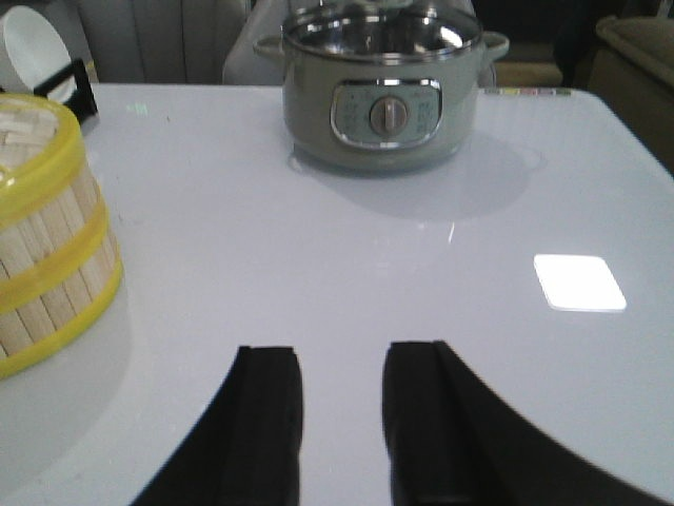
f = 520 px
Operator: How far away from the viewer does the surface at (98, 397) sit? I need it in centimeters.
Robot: The camera is 37.7 cm from the surface at (98, 397).
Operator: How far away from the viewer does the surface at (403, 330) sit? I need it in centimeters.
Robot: The camera is 41.2 cm from the surface at (403, 330).
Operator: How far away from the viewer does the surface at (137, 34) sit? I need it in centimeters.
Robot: The camera is 147.8 cm from the surface at (137, 34).
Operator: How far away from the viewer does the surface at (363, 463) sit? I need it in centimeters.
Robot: The camera is 33.4 cm from the surface at (363, 463).
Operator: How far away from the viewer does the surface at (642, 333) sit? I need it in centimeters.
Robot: The camera is 41.2 cm from the surface at (642, 333).
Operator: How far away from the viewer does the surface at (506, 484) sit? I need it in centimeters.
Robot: The camera is 6.8 cm from the surface at (506, 484).
